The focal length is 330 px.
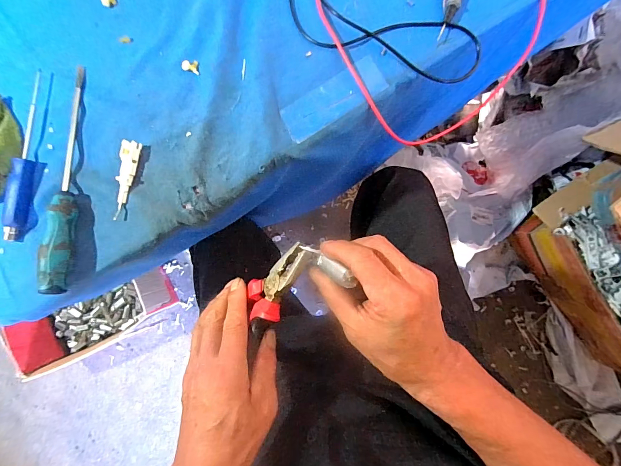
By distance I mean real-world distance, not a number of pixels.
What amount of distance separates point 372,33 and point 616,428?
1.10 m

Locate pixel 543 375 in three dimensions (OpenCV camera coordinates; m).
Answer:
(0.635, 0.387, 0.915)

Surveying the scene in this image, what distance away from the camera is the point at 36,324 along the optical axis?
906 millimetres

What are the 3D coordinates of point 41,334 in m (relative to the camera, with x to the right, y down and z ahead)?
(-0.774, 0.290, 0.915)

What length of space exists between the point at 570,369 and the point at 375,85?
963 millimetres

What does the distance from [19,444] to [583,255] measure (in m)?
1.65

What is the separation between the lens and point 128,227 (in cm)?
35.4

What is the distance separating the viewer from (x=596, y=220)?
695 mm

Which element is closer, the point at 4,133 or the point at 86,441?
the point at 4,133

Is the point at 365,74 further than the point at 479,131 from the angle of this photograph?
No

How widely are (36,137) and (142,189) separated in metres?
0.14

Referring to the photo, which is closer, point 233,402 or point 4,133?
point 233,402

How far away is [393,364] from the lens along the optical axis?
0.853 ft

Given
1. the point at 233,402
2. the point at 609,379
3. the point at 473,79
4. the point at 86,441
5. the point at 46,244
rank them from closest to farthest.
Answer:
the point at 233,402 → the point at 46,244 → the point at 473,79 → the point at 609,379 → the point at 86,441

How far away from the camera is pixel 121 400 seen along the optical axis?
3.320ft

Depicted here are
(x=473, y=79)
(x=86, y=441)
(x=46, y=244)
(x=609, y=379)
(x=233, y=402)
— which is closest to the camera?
(x=233, y=402)

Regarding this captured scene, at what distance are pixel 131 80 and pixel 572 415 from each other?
47.95 inches

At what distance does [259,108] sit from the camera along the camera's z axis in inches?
13.60

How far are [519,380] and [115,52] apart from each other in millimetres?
1147

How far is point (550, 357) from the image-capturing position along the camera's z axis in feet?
3.00

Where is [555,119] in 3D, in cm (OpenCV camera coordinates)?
(58.3, -27.2, 79.2)

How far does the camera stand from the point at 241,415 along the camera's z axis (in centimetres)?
25.7

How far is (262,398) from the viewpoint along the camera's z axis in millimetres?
277
